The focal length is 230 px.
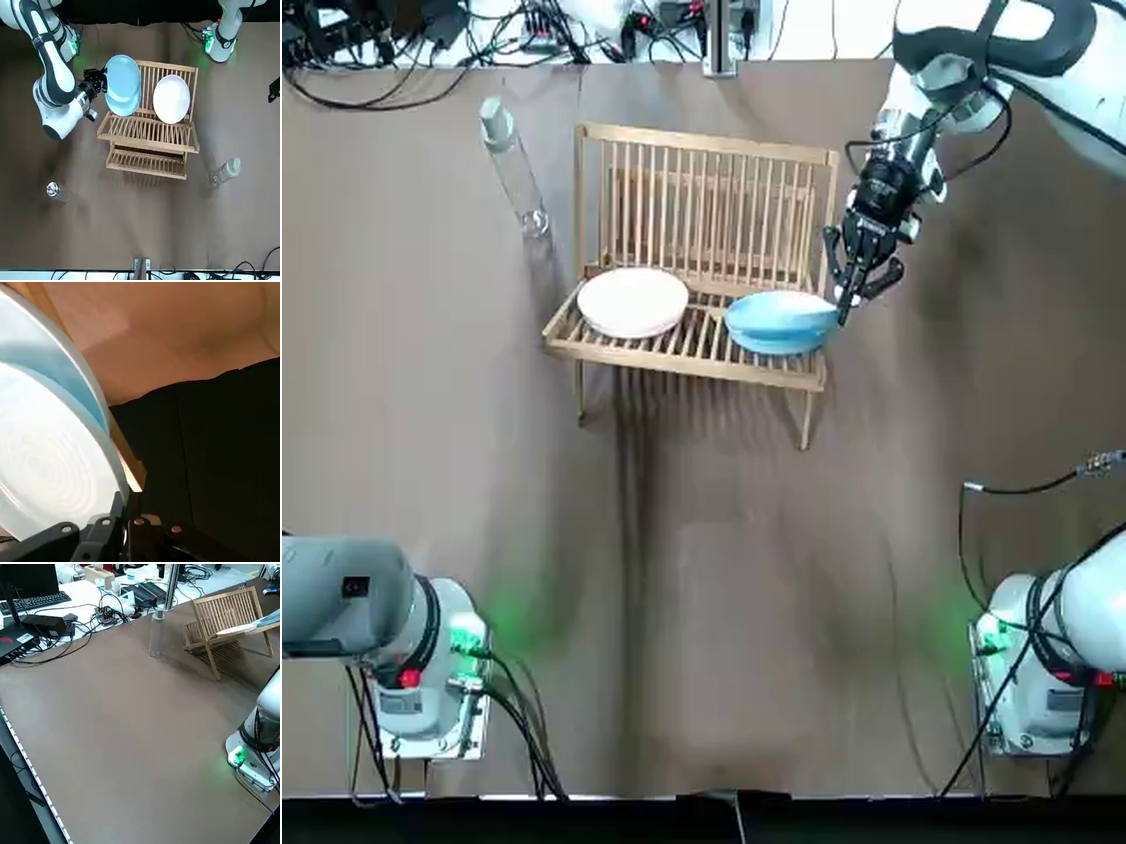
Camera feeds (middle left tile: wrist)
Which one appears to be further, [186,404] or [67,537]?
[186,404]

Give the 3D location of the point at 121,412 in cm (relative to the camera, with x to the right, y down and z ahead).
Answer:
(-5.8, -2.8, 71.3)

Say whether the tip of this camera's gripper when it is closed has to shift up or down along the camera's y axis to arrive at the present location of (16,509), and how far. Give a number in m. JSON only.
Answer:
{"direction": "down", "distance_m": 0.030}

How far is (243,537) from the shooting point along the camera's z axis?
0.548m

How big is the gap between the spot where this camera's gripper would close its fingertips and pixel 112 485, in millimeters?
16

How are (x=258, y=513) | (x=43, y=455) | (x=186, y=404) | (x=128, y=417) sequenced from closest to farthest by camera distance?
(x=43, y=455) < (x=258, y=513) < (x=186, y=404) < (x=128, y=417)

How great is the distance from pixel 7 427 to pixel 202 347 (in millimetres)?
421

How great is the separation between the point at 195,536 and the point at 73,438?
0.328ft

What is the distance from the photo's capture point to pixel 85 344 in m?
0.439

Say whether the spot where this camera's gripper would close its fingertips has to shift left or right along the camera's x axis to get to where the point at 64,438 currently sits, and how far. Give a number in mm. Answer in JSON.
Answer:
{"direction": "left", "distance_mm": 47}

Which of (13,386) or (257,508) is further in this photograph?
(257,508)

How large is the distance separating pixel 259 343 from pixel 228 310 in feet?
0.496

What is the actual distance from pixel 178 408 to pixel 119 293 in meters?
0.378

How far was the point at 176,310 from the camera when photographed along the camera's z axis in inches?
14.78

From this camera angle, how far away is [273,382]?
1.851 feet

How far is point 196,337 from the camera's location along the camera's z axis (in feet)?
1.472

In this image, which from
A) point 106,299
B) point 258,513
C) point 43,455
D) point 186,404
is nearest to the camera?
point 43,455

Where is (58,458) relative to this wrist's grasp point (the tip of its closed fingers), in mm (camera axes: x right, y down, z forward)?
(-56, -27, 20)

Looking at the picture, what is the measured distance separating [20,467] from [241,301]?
0.400m

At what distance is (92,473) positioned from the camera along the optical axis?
0.544ft

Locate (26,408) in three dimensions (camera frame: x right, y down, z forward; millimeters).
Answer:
(-80, -10, 160)

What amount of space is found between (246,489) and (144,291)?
0.498 metres

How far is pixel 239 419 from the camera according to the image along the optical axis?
1.919 ft

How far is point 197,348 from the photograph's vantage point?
0.487 m

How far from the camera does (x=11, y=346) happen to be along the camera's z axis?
146mm

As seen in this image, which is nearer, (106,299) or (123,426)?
(106,299)

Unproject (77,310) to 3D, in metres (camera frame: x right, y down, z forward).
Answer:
(-0.099, -0.177, 0.357)
